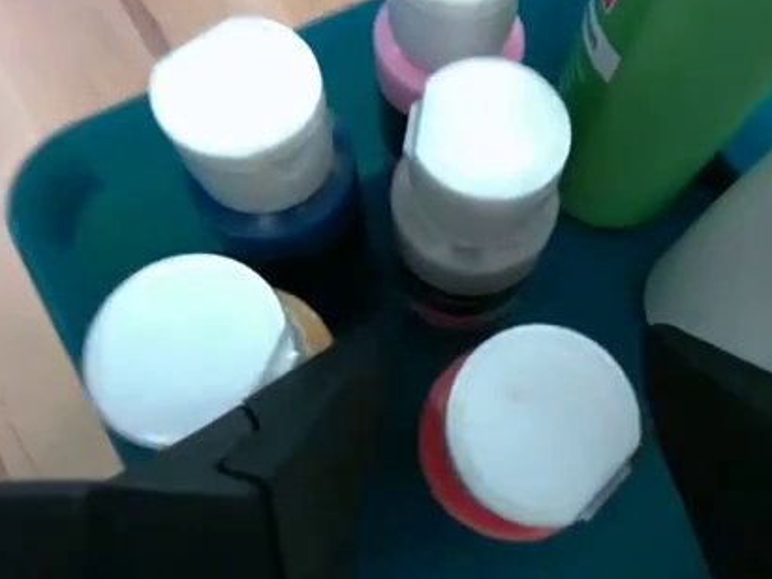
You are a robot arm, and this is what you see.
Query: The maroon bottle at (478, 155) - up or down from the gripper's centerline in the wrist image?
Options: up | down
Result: up
